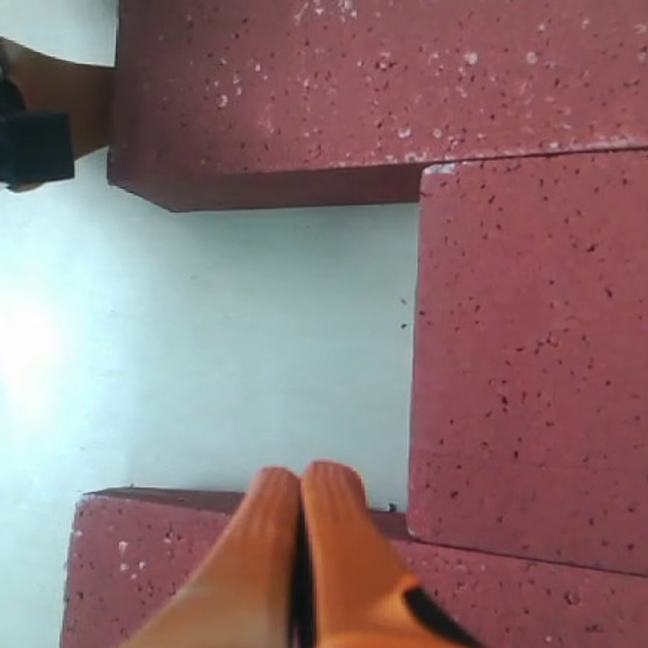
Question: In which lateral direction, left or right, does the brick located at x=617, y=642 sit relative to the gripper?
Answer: Right

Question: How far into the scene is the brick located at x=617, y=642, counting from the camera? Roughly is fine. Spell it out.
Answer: One hundred ninety-nine millimetres

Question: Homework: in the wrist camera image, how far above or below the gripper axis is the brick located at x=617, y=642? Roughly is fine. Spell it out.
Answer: Seventy-eight millimetres down

